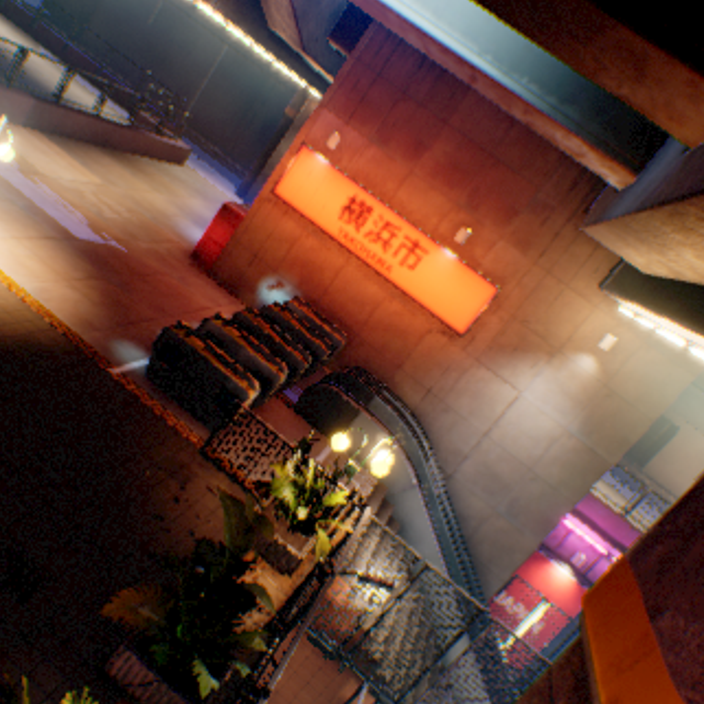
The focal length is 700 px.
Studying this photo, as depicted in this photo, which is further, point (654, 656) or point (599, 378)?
point (599, 378)

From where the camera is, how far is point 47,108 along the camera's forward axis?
2167 cm

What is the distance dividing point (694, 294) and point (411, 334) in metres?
10.6

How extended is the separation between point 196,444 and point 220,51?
39318 mm

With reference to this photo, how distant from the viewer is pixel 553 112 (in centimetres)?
1098

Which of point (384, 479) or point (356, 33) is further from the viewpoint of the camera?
point (356, 33)

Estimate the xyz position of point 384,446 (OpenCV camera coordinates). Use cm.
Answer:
(68, 208, 1573)

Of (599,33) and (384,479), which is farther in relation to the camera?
(384,479)

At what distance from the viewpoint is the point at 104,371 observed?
39.7 ft

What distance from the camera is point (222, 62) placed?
1772 inches

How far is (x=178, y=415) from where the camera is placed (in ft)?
41.0

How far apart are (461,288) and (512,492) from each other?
5817 millimetres

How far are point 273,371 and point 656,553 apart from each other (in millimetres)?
11453

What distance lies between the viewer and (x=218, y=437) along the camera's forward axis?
1164 cm

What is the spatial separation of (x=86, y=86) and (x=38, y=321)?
26478mm

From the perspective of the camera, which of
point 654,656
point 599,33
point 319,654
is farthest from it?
point 319,654

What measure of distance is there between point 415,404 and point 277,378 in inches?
263

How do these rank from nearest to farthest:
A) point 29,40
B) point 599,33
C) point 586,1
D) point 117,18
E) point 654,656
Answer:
point 654,656
point 586,1
point 599,33
point 29,40
point 117,18

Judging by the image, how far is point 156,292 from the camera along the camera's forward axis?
1682 cm

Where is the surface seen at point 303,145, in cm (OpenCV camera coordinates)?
(-140, -576, 1940)

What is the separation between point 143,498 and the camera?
987 cm

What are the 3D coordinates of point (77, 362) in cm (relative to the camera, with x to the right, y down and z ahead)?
(-473, 18, 1179)

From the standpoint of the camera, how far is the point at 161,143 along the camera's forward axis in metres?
29.0
